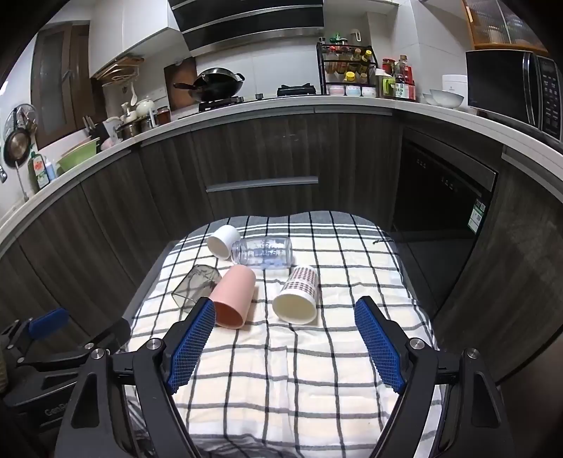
| pixel (x=369, y=265) camera range | 0.44 metres |
| pixel (x=147, y=327) camera range | 0.35 metres |
| pixel (x=152, y=210) camera range | 1.13 metres |
| pixel (x=274, y=340) camera range | 0.33 metres |
| pixel (x=194, y=85) camera range | 0.83 metres |
| pixel (x=194, y=144) camera range | 0.93 metres |
| range to pixel (x=432, y=204) | 0.63 metres |
| true distance pixel (x=432, y=204) to pixel (x=194, y=85) | 1.22 metres |
